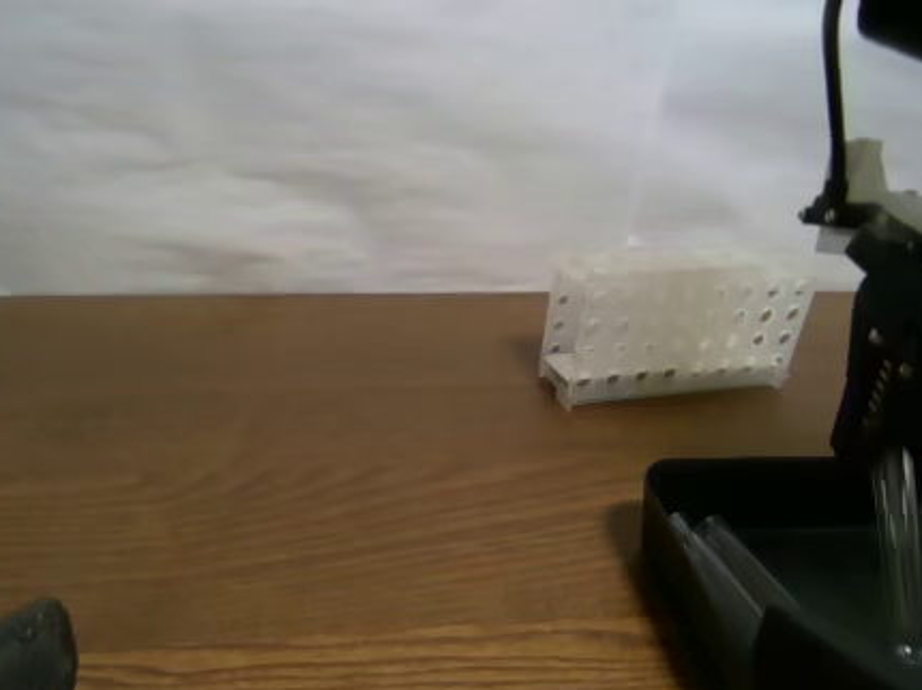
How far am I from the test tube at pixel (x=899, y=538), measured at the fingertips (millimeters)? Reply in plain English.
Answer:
The gap from the gripper tips to the test tube at pixel (x=899, y=538) is around 286 mm.
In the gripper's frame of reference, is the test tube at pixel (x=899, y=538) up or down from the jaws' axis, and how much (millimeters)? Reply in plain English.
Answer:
In the tool frame, the vertical correction needed to align with the test tube at pixel (x=899, y=538) is 112 mm down.
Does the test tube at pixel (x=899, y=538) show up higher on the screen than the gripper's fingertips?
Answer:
Yes.
